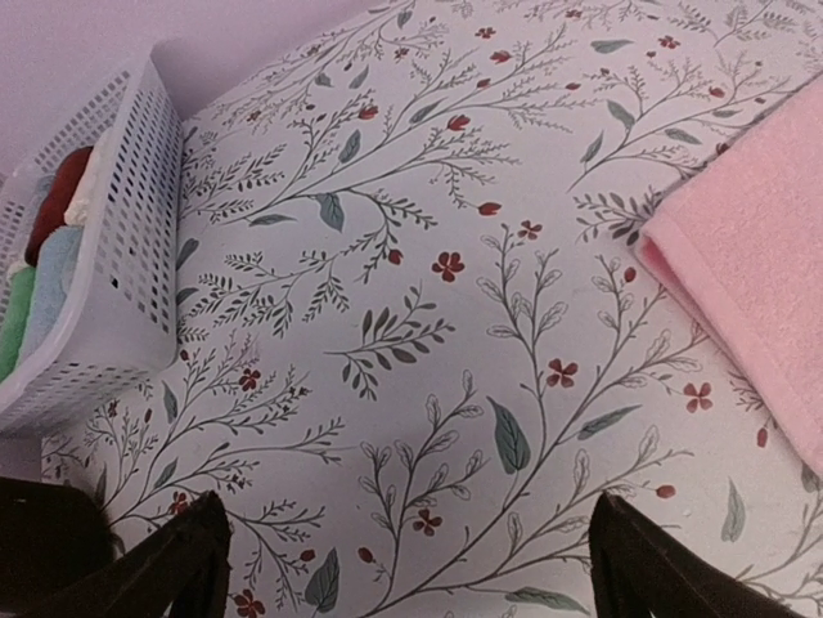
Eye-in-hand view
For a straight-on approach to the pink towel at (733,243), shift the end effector 6.0 in right and 1.6 in up.
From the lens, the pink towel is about 6.6 in away.
